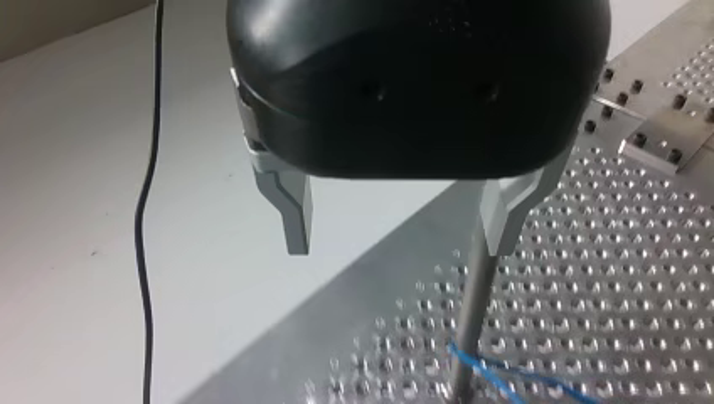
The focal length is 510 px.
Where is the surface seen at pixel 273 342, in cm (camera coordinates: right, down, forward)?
(-5.7, 8.0, 32.7)

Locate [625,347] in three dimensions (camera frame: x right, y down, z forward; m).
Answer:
(0.162, 0.080, 0.317)

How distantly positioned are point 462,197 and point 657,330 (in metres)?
0.162

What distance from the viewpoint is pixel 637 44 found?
0.558 metres

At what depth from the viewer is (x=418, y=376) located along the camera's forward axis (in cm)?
30.9

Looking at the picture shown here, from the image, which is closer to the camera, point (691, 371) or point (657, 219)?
point (691, 371)

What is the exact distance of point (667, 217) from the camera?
15.25 inches

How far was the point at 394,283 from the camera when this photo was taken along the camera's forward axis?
35.5 cm

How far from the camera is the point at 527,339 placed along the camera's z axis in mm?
323

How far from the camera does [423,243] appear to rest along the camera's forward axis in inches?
14.93

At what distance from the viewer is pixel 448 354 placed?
318 mm

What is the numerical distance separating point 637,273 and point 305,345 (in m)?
0.231

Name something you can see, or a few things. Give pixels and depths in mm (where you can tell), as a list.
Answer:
- stretch [477, 361]
- post [470, 310]: 237 mm

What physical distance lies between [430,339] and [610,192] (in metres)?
0.199

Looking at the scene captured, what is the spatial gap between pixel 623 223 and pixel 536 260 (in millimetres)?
81

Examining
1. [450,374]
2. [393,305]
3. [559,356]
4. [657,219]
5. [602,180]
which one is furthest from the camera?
[602,180]

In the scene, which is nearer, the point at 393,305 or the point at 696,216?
the point at 393,305

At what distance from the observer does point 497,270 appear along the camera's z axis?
0.360 m
